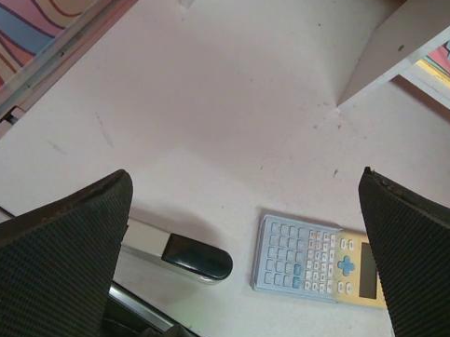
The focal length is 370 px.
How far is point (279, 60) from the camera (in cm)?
49.0
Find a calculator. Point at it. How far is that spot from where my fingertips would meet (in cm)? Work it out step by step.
Where the fingertips would meet: at (244, 177), depth ≈ 14.9 cm
Calculator: at (318, 262), depth ≈ 40.2 cm
Ahead = object depth - fingertip depth = 40.2 - 14.9 = 25.3 cm
Right of the fingertips ≈ 7.8 cm
Down from the fingertips ≈ 12.3 cm
Distance = √(ahead² + right² + down²) = √(25.3² + 7.8² + 12.3²) = 29.2 cm
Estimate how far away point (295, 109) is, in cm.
47.4
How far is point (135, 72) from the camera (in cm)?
42.8
